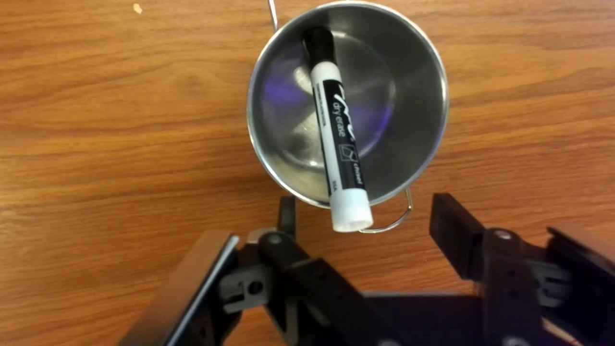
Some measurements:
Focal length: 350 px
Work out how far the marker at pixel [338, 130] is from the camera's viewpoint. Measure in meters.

Roughly 0.142 m from the viewpoint.

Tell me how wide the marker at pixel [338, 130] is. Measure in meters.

Around 0.013 m across.

